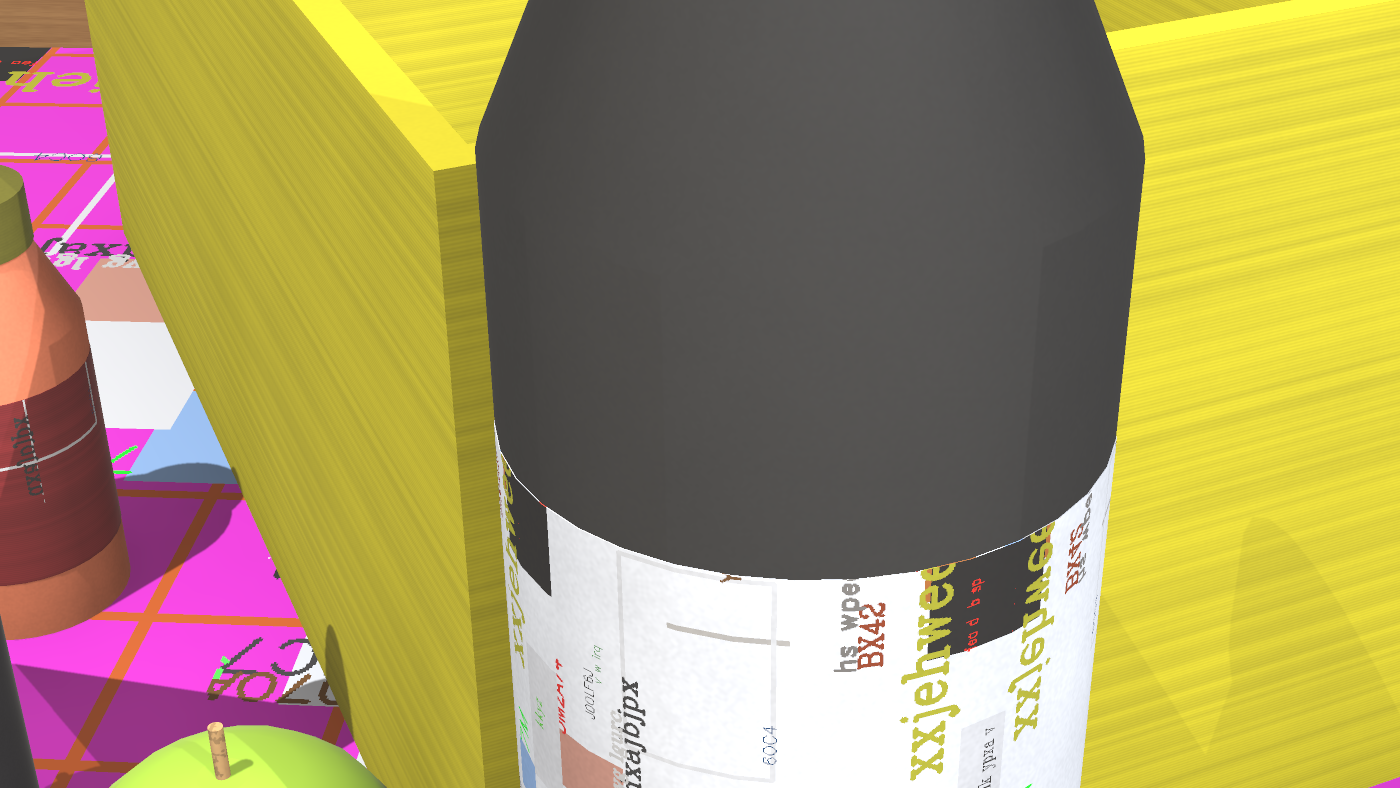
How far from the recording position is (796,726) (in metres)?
0.226

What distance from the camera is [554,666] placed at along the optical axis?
0.240 metres

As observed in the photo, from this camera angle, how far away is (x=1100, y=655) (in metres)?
0.359

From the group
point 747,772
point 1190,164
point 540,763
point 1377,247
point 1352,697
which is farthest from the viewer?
point 1352,697

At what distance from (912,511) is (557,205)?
49mm

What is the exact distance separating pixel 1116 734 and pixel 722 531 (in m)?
0.179

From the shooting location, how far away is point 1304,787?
0.401m

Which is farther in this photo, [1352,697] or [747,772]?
[1352,697]

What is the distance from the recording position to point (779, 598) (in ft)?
0.713

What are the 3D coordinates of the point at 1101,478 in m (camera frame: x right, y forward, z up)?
(0.047, 0.234, -0.010)

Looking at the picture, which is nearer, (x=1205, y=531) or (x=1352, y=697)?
(x=1205, y=531)

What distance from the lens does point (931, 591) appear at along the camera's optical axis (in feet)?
0.719

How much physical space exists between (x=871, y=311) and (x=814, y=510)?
0.024 meters

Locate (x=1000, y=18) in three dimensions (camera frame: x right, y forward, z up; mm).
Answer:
(30, 201, 37)

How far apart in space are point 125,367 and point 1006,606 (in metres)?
0.399

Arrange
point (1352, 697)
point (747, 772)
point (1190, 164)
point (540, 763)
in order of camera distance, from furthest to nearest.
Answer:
point (1352, 697)
point (1190, 164)
point (540, 763)
point (747, 772)

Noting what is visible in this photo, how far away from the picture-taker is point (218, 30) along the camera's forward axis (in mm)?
396

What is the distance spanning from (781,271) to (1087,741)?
0.196 meters

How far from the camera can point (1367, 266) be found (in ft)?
1.120

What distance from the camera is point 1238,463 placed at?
351 mm

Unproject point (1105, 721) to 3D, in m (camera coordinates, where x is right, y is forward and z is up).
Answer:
(0.074, 0.367, -0.060)

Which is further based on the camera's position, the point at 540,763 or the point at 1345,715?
the point at 1345,715

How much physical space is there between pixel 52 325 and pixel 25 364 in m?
0.011
